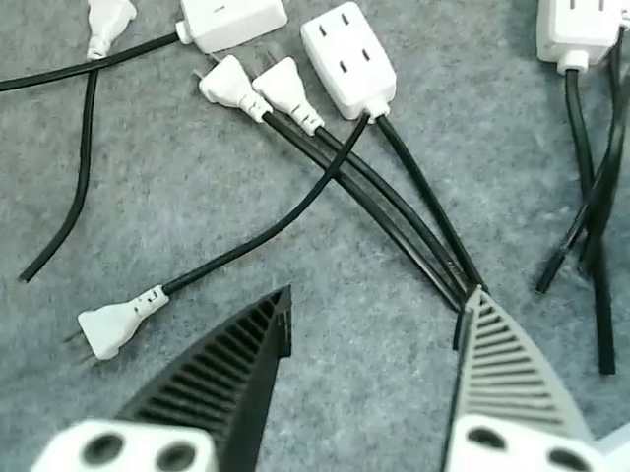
<question>How far is the point at column 157, row 324 away from the point at column 388, row 348 (inches)? Just the number.</question>
<answer>4.2</answer>
<question>How far away does the point at column 290, row 120 sit from the point where this was shot (inches)? Just the number.</question>
<answer>8.8</answer>
<question>Q: distance between the point at column 290, row 120 and the point at column 400, row 279 (inches)? Just the number.</question>
<answer>3.8</answer>
